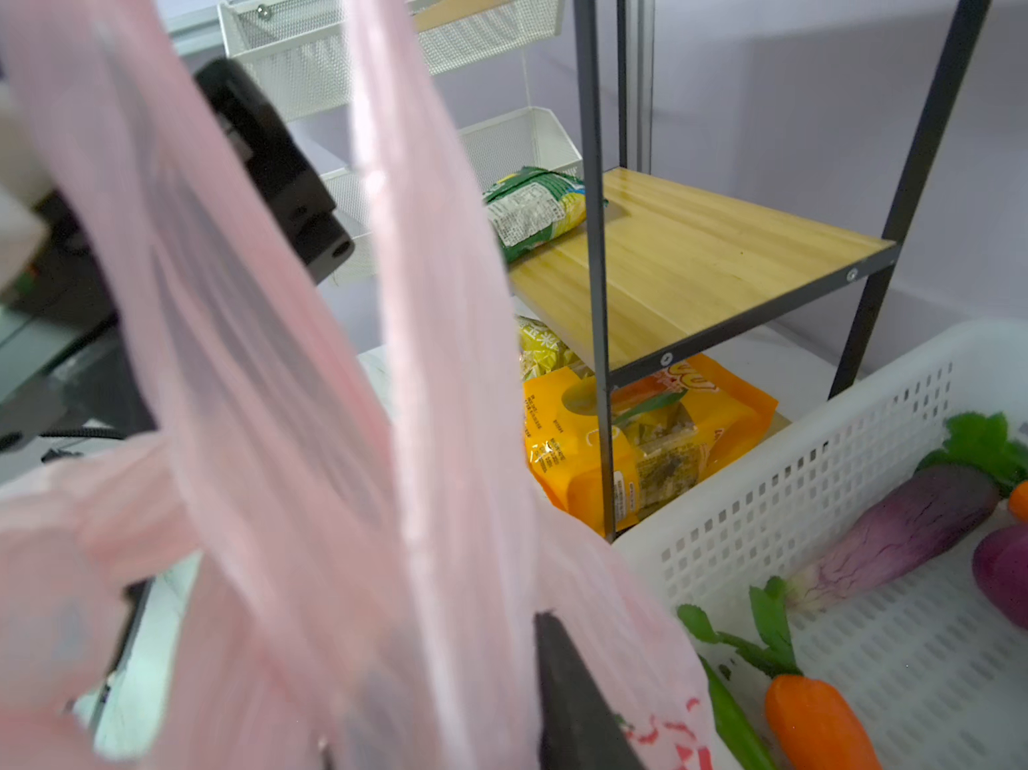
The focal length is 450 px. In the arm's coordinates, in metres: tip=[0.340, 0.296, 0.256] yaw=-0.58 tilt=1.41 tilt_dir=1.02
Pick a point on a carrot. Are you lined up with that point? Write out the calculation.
Carrot: pixel (825, 741)
Spot straight below the gripper: (509, 758)
Gap right in the picture ≈ 0.139 m
Gap up in the picture ≈ 0.032 m
Picture right, in the arm's axes = (cos(yaw), sin(yaw)) = (cos(-0.58), sin(-0.58)) = (0.836, -0.548)
Picture up, in the arm's axes = (-sin(yaw), cos(yaw)) = (0.548, 0.836)
Move = gap right * picture right + gap up * picture up = 0.139 * (0.836, -0.548) + 0.032 * (0.548, 0.836) = (0.134, -0.049) m
Target = tip + move = (0.340, 0.296) + (0.134, -0.049) = (0.474, 0.247) m
Length of the move = sqrt(0.134^2 + (-0.049)^2) = 0.143 m
Lined up (within 0.02 m)? 0.143 >= 0.02, so no
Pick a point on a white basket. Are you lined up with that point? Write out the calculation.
White basket: pixel (985, 710)
Spot straight below the gripper: (509, 758)
Gap right in the picture ≈ 0.235 m
Gap up in the picture ≈ 0.046 m
Picture right, in the arm's axes = (cos(yaw), sin(yaw)) = (cos(-0.58), sin(-0.58)) = (0.836, -0.548)
Picture up, in the arm's axes = (-sin(yaw), cos(yaw)) = (0.548, 0.836)
Move = gap right * picture right + gap up * picture up = 0.235 * (0.836, -0.548) + 0.046 * (0.548, 0.836) = (0.222, -0.090) m
Target = tip + move = (0.340, 0.296) + (0.222, -0.090) = (0.562, 0.206) m
Length of the move = sqrt(0.222^2 + (-0.090)^2) = 0.240 m
Lined up (within 0.02 m)? 0.240 >= 0.02, so no
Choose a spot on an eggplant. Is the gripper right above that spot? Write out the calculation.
Eggplant: pixel (918, 522)
Spot straight below the gripper: (509, 758)
Gap right in the picture ≈ 0.252 m
Gap up in the picture ≈ 0.128 m
Picture right, in the arm's axes = (cos(yaw), sin(yaw)) = (cos(-0.58), sin(-0.58)) = (0.836, -0.548)
Picture up, in the arm's axes = (-sin(yaw), cos(yaw)) = (0.548, 0.836)
Move = gap right * picture right + gap up * picture up = 0.252 * (0.836, -0.548) + 0.128 * (0.548, 0.836) = (0.281, -0.031) m
Target = tip + move = (0.340, 0.296) + (0.281, -0.031) = (0.621, 0.265) m
Length of the move = sqrt(0.281^2 + (-0.031)^2) = 0.283 m
Lined up (within 0.02 m)? 0.283 >= 0.02, so no
